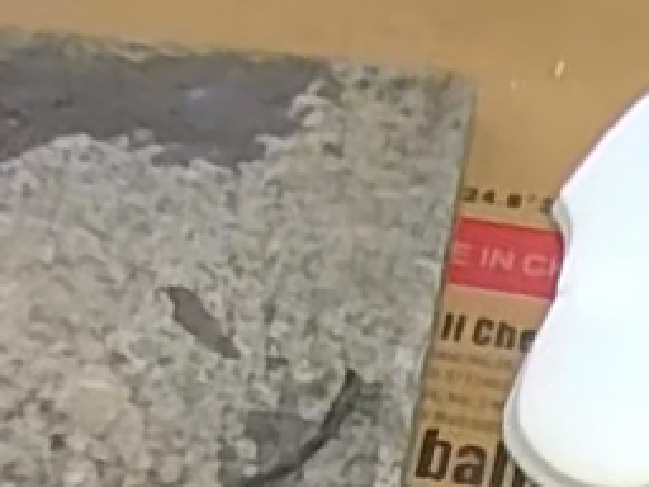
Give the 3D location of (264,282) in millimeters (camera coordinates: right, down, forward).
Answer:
(-19, 12, 473)

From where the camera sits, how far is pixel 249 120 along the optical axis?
1.701 ft

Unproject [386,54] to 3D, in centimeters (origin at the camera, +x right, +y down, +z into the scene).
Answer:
(2.3, -7.0, 55.9)

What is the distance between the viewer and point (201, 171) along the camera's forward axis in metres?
0.506

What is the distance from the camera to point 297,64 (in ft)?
1.751

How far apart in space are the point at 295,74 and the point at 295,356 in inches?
4.73

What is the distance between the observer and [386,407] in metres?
0.439

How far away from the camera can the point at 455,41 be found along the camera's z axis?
565 mm

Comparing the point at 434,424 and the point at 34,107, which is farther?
the point at 34,107

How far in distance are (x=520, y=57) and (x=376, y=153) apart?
0.292 ft

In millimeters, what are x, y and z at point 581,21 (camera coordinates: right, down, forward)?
(99, -85, 574)

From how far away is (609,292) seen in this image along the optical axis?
0.477 metres

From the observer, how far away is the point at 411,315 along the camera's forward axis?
1.517 feet

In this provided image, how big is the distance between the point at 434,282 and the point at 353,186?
0.152 ft

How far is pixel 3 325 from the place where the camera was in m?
0.470

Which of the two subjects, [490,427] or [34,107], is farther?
[34,107]

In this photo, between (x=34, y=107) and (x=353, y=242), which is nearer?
(x=353, y=242)

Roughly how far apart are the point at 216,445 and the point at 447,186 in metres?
0.121

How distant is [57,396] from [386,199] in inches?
4.87

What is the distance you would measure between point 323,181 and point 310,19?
0.322 ft

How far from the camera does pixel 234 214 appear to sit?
492 mm
